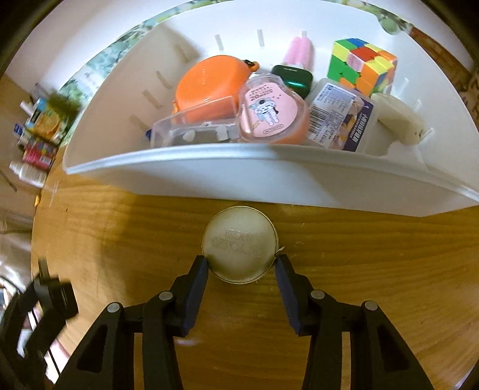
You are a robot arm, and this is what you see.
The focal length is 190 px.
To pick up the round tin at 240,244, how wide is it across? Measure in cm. That'd be about 5.3 centimetres.
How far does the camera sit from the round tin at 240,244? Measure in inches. About 4.7 inches from the camera.
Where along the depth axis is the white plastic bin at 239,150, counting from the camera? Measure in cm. Roughly 5.7 centimetres.
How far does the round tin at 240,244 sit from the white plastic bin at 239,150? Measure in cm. Somewhere around 7.5 centimetres.
